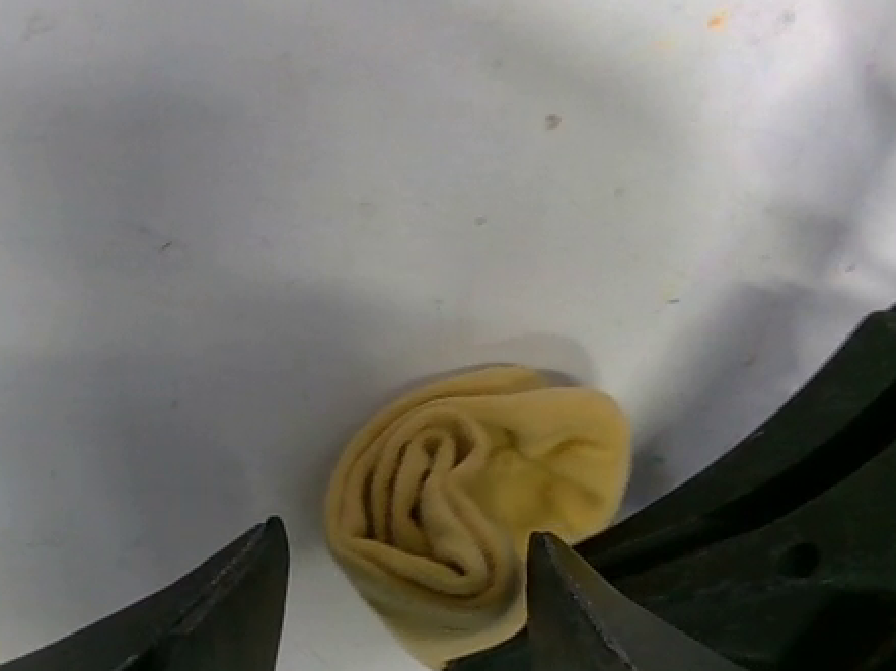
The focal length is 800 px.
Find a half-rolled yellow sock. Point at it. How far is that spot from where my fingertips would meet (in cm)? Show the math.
Where the fingertips would meet: at (405, 545), depth ≈ 14.9 cm
Half-rolled yellow sock: at (487, 457), depth ≈ 16.6 cm
Ahead = object depth − fingertip depth = 16.6 − 14.9 = 1.7 cm
Right of the fingertips ≈ 1.6 cm
Down from the fingertips ≈ -1.6 cm
Total distance = √(ahead² + right² + down²) = √(1.7² + 1.6² + (-1.6)²) = 2.8 cm
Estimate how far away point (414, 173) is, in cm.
14.1
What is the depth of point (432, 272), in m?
0.154
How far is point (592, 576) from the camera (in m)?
0.118
